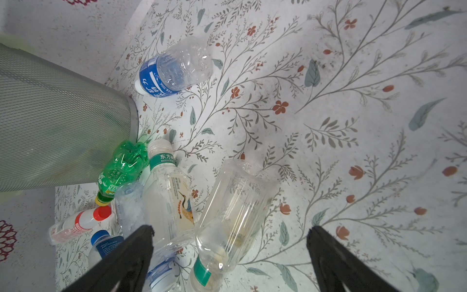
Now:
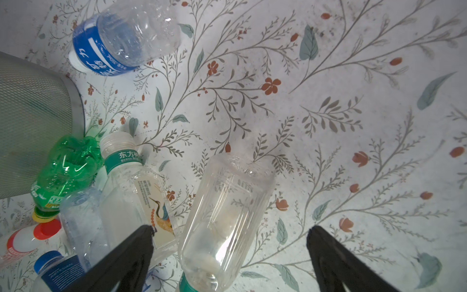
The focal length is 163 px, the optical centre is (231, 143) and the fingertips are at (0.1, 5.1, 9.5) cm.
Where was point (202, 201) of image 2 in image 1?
[214, 198]
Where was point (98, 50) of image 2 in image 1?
[154, 80]
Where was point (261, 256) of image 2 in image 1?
[265, 254]
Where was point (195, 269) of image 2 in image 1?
[208, 257]
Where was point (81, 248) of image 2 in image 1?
[125, 228]
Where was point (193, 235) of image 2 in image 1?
[208, 229]
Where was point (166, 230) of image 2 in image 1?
[188, 219]
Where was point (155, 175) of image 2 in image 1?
[184, 176]
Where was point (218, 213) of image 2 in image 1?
[230, 211]
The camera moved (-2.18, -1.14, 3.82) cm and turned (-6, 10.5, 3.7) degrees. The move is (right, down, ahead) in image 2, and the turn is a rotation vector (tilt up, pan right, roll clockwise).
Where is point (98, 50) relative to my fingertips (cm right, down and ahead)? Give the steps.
In image 1: (154, 80)
Lens distortion: small
Without the rotation = (154, 80) rotated by (6, -10.5, -3.7) degrees = (103, 57)
Disparity in y = 57 − 50 = 7 px, too small to triangulate
Depth ≈ 19.6 cm
Right of the camera ≈ -16.1 cm
Down from the camera ≈ -10.4 cm
From the fingertips = (right, down, depth) − fingertips = (-16.1, -10.4, 19.6) − (0.1, 5.1, 9.5) = (-16.2, -15.5, 10.1) cm
If I closed now, would that point be between the fingertips? no
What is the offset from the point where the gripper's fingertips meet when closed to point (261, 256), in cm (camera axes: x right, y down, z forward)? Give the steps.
In image 1: (265, 254)
Lens distortion: small
Without the rotation = (265, 254) rotated by (6, -10.5, -3.7) degrees = (239, 227)
Disparity in y = 227 − 256 = -29 px
Pixels from centre = 227 − 143 = 84 px
Depth = (focal length × move down − pixels from centre × move ahead) / disparity = (163 × (-1.14) − 84 × 3.82) / (-29) = (-185.82 − 320.88) / (-29) = -506.7 / (-29) = 17.5 cm
Right of the camera ≈ 3.2 cm
Down from the camera ≈ 11.3 cm
From the fingertips = (right, down, depth) − fingertips = (3.2, 11.3, 17.5) − (0.1, 5.1, 9.5) = (3.1, 6.2, 8.0) cm
If I closed now, would that point be between the fingertips? no
